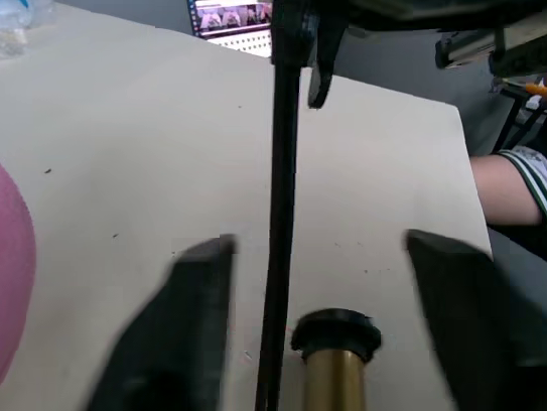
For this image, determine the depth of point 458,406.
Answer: approximately 0.074 metres
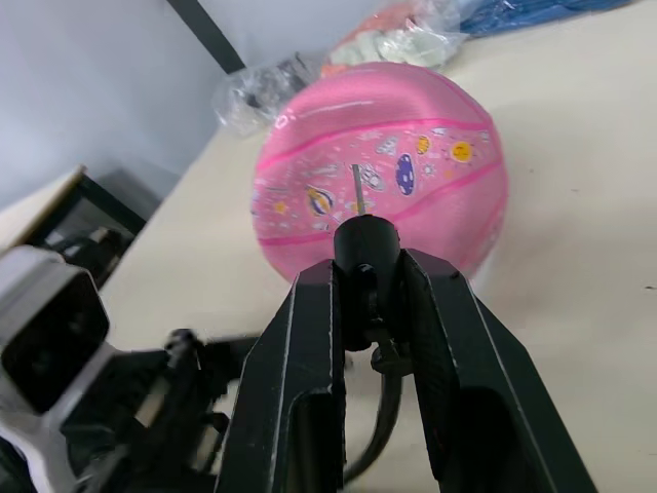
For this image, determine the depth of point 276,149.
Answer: approximately 0.261 metres
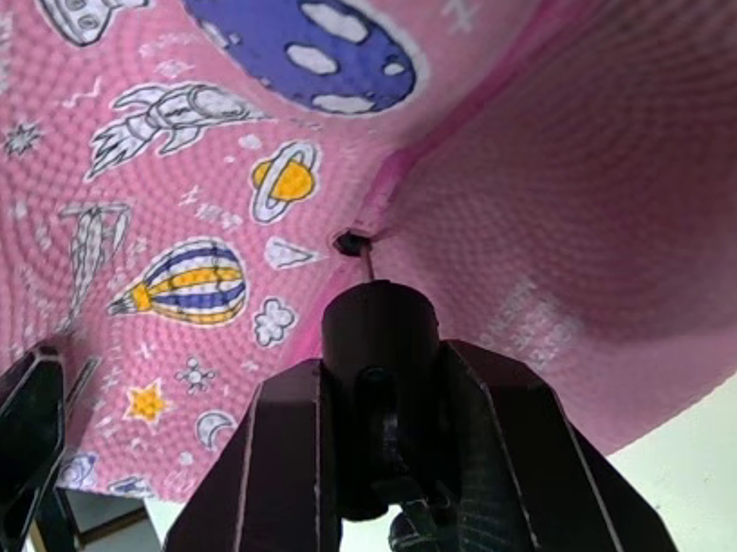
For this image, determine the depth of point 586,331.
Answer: approximately 0.112 metres
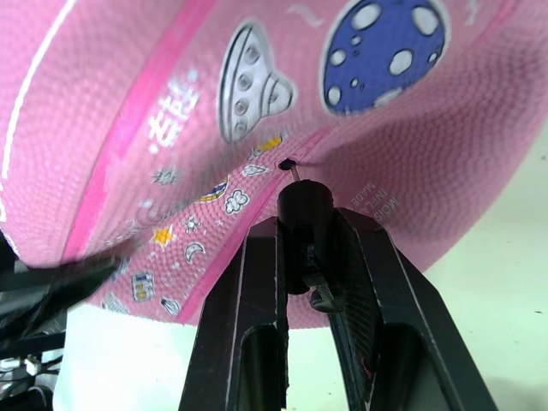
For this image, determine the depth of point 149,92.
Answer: approximately 0.060 metres
